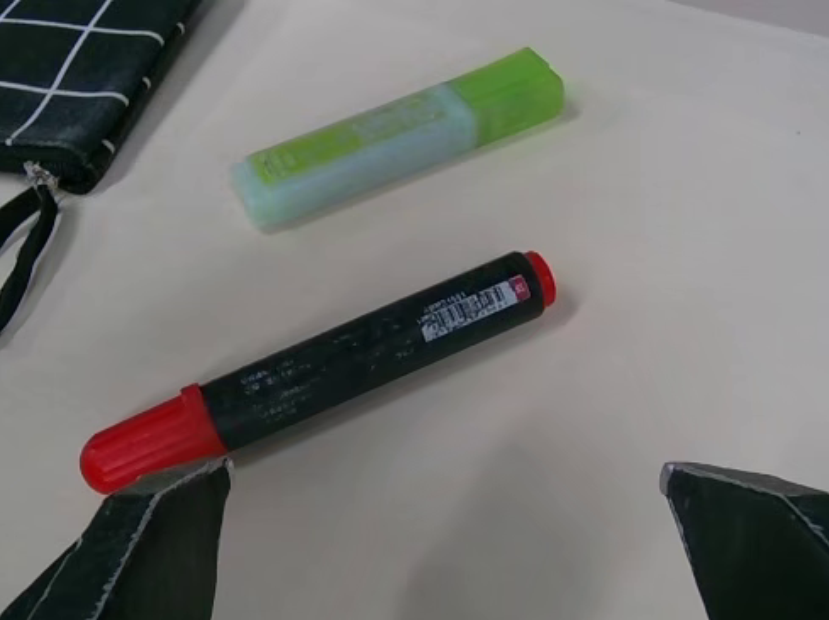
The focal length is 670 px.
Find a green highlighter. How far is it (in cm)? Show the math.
Location: (317, 170)
Endpoints: (242, 199), (559, 77)
Apparent size = √((559 − 242)² + (199 − 77)²) = 340 px
Physical size ≈ 11.4 cm
Distance from the camera = focal length × physical size / apparent size = 670 × 11.4 / 340 = 22.5 cm
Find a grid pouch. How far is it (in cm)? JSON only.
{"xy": [31, 88], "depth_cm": 23.7}
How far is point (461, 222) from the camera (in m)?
0.215
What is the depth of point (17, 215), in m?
0.218
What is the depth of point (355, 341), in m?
0.171
